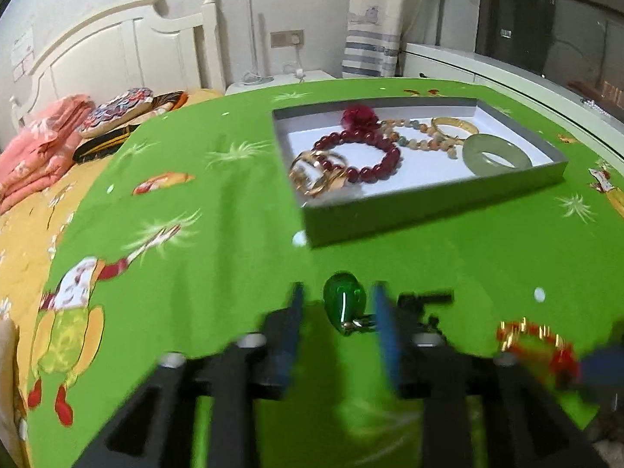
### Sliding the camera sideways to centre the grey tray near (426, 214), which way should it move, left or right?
right

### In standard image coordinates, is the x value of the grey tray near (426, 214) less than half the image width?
no

